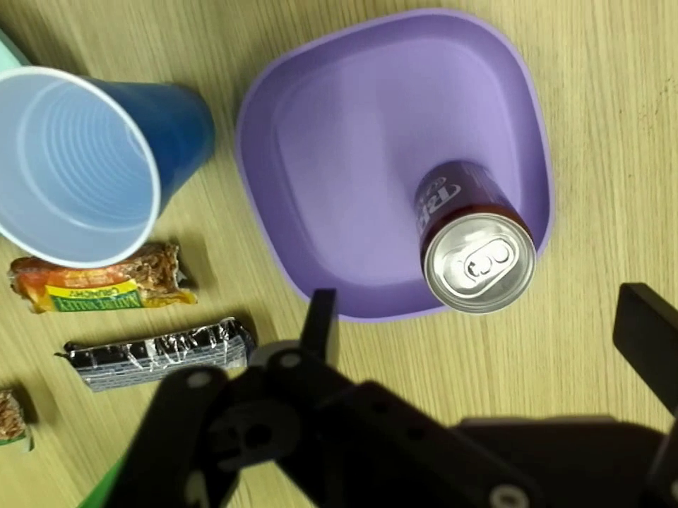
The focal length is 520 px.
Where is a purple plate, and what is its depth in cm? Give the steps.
Pixel: (357, 176)
Opposite edges: (257, 217), (541, 117)
Size in pixels = sqrt((541 - 257)**2 + (217 - 117)**2) = 301 px
True size ~ 18.5 cm
Distance from the camera = focal length * true size / size in pixels = 520 * 18.5 / 301 = 32.0 cm
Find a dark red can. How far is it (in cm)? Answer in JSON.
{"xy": [474, 238], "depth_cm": 23.9}
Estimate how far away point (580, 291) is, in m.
0.372
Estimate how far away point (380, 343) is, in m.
0.397
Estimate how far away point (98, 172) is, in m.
0.296
